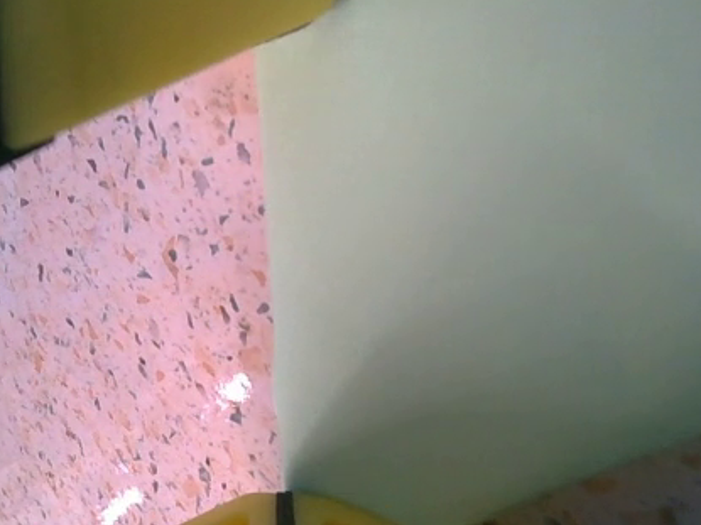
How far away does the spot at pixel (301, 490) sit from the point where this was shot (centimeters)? 9.2cm
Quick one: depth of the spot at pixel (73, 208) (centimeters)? 11.4cm
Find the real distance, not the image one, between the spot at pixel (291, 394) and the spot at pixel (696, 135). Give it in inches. 2.2in
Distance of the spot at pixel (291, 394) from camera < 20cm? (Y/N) Y
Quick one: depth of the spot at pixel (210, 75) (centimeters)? 8.3cm
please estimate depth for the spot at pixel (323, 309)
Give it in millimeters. 81mm
